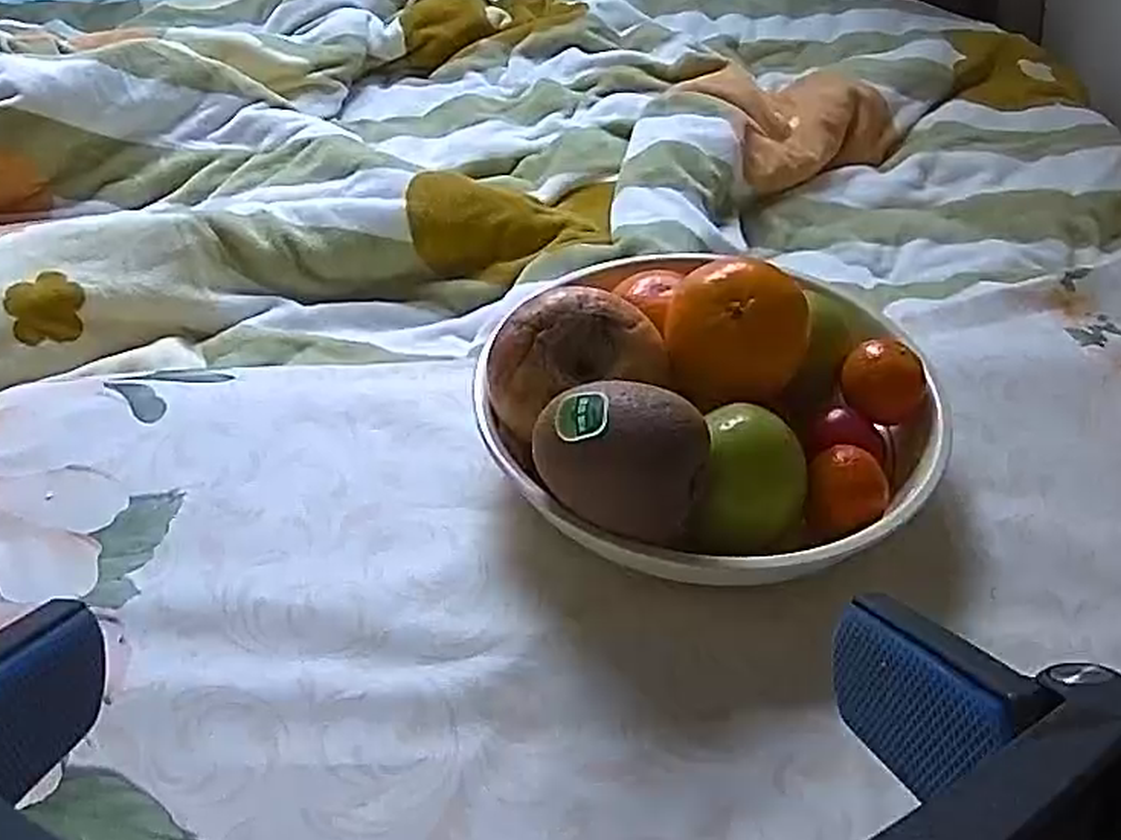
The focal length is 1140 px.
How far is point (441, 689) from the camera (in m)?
0.383
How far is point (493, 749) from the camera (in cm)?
36.3
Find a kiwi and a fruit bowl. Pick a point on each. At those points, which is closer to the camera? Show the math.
Kiwi: pixel (621, 452), depth ~ 37.9 cm
Fruit bowl: pixel (926, 438), depth ~ 43.5 cm
Compare the depths: 37.9 < 43.5
Answer: kiwi
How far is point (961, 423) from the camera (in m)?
0.483
